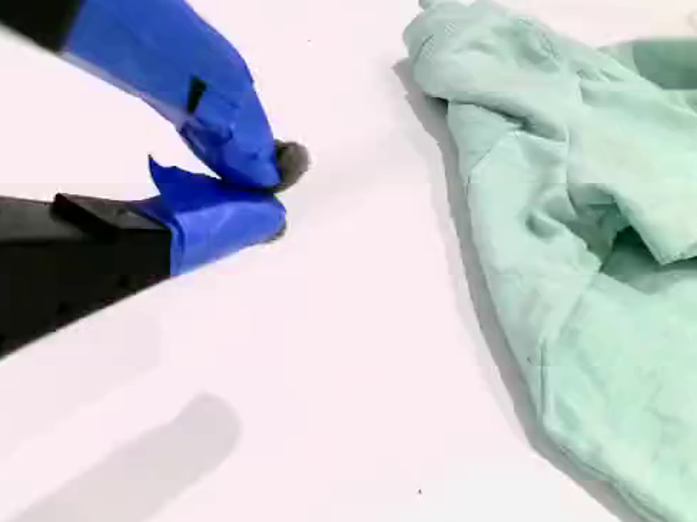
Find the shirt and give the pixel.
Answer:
(610, 243)

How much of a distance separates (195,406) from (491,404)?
0.224 feet

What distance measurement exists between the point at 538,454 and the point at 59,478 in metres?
0.100

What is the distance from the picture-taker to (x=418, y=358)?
0.157m

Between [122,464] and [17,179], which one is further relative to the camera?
[17,179]

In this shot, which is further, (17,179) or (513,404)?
(17,179)

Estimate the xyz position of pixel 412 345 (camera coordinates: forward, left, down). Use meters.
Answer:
(0.160, -0.016, 0.024)

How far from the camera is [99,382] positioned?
154mm

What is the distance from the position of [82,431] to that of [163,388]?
19 millimetres

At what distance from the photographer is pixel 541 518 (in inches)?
4.94

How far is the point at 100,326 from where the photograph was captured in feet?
0.554

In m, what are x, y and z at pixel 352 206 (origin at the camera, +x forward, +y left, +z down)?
(0.210, -0.001, -0.021)

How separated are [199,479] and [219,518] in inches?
0.40

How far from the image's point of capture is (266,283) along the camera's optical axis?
0.181m

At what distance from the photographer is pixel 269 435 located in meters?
0.140

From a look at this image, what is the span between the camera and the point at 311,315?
169 mm

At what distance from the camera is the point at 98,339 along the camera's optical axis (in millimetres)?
165

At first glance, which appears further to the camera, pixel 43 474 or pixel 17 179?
pixel 17 179
